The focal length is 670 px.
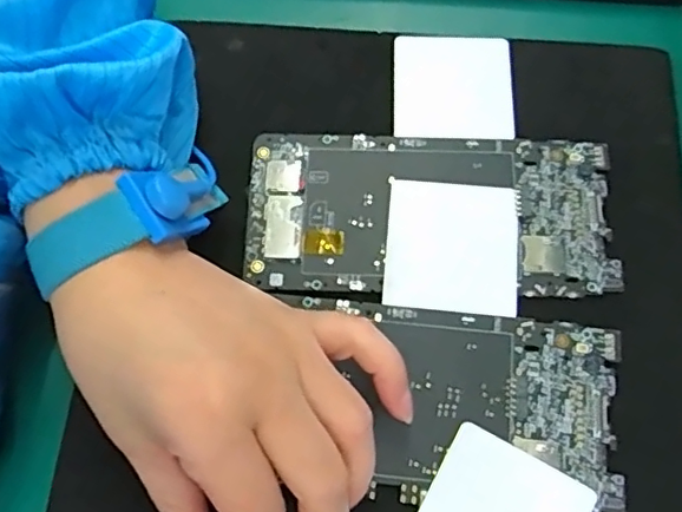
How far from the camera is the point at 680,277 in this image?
278 mm

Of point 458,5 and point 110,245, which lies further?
point 458,5

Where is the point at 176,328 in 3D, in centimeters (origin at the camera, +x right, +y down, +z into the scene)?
(-5.2, 2.3, 21.2)

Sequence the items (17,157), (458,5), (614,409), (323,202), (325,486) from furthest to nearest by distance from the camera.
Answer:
1. (458,5)
2. (323,202)
3. (614,409)
4. (17,157)
5. (325,486)

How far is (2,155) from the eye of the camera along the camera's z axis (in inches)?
8.84

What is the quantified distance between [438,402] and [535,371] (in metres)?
0.040

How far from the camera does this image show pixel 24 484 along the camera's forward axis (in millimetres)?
271

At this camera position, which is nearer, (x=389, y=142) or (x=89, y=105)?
(x=89, y=105)

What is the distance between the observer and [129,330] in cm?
21.3

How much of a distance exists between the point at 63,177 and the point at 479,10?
0.747 ft

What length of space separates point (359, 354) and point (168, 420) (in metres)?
0.068

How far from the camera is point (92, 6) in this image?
0.828ft

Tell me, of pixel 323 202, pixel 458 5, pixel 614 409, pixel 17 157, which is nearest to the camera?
pixel 17 157

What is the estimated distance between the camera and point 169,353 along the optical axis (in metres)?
0.206

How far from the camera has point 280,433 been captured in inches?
8.12

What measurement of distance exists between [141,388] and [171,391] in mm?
13

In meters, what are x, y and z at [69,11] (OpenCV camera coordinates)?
(-0.100, -0.090, 0.245)

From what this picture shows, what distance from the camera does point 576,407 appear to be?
0.256 meters

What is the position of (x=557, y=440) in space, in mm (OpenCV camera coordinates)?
(82, 70, 252)

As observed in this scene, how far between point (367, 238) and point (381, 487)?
0.100 meters

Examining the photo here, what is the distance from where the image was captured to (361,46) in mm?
324

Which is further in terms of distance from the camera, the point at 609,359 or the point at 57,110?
the point at 609,359

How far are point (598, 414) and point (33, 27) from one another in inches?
9.92
